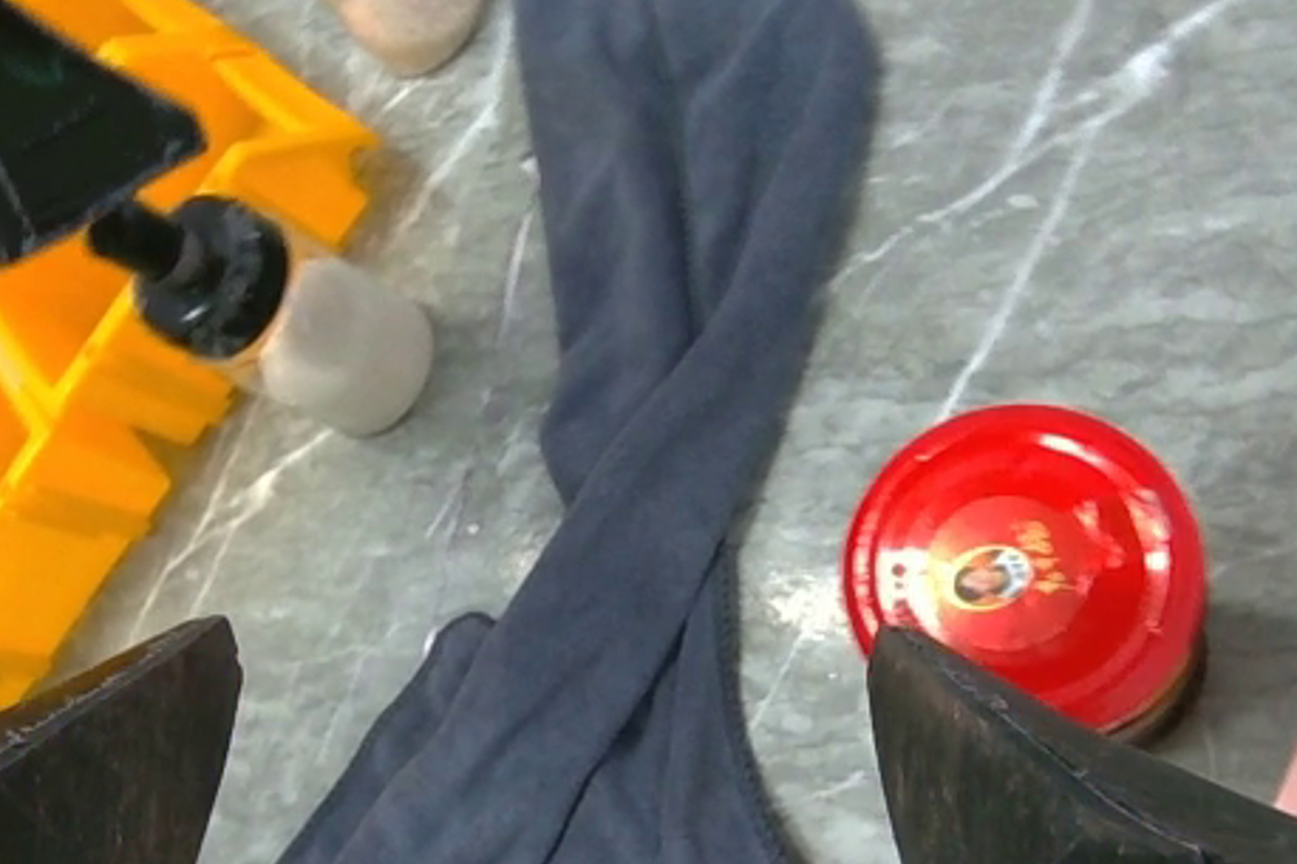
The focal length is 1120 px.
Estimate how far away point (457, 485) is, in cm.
45.2
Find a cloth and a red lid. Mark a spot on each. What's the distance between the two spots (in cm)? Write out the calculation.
Cloth: pixel (547, 859), depth ≈ 38.2 cm
Red lid: pixel (1026, 533), depth ≈ 20.9 cm
Offset across the image ≈ 15.0 cm
Depth offset = 38.2 − 20.9 = 17.3 cm
Distance = √(offset across the image² + depth offset²) = √(15.0² + 17.3²) = 22.9 cm
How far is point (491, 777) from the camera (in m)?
0.388
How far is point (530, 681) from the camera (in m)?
0.383
